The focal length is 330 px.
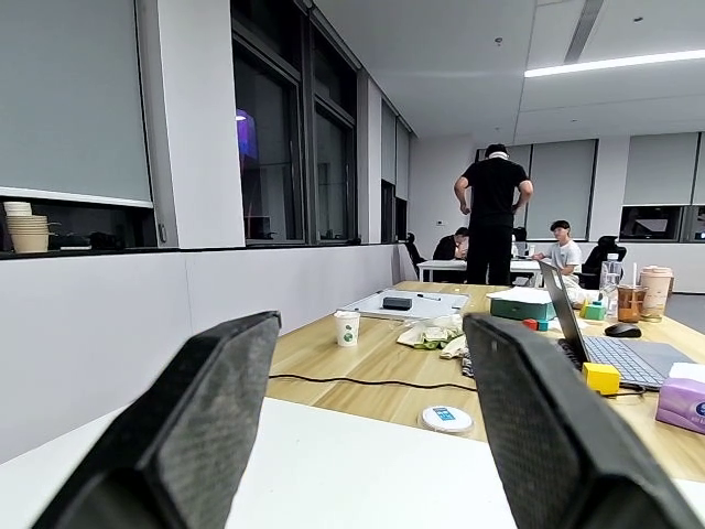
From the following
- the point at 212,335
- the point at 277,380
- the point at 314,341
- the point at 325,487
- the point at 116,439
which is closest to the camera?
the point at 116,439

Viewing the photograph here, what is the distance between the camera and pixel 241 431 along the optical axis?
0.075 metres

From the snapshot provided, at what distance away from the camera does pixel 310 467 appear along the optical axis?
39.4 centimetres

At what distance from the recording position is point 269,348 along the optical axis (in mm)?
89

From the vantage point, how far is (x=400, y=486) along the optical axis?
366 millimetres

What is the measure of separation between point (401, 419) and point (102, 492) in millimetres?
508

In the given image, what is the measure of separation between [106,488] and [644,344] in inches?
43.11

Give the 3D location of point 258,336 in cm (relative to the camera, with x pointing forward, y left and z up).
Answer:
(8.3, 2.6, -1.1)

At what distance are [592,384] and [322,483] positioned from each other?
1.709 ft

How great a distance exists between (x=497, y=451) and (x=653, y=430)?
59.5 cm

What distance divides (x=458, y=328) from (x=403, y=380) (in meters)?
0.330

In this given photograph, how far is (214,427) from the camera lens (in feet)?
0.209

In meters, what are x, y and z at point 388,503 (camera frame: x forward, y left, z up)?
(0.344, -0.025, -0.217)

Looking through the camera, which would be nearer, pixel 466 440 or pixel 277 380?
pixel 466 440

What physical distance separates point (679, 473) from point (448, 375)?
13.83 inches

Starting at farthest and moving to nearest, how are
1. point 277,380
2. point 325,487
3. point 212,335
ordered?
point 277,380
point 325,487
point 212,335

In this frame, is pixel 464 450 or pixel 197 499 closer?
pixel 197 499

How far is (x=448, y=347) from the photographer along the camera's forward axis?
783 mm

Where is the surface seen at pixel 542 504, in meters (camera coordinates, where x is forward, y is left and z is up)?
(0.060, -0.032, -0.038)

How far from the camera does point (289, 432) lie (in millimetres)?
460

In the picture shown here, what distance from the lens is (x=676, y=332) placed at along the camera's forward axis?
95.6cm

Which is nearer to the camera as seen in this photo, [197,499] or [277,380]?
[197,499]

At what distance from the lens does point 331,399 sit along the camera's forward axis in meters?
0.573
